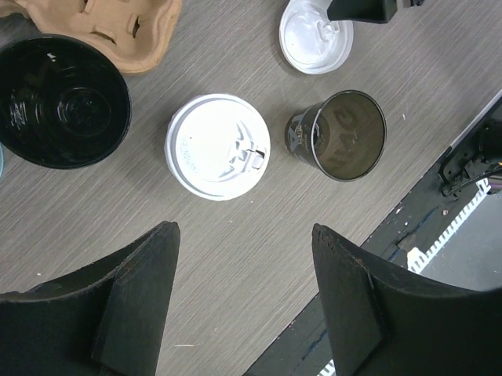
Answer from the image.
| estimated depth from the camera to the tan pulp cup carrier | 283 mm. |
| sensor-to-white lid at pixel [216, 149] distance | 254 mm. |
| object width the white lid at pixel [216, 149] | 86 mm. |
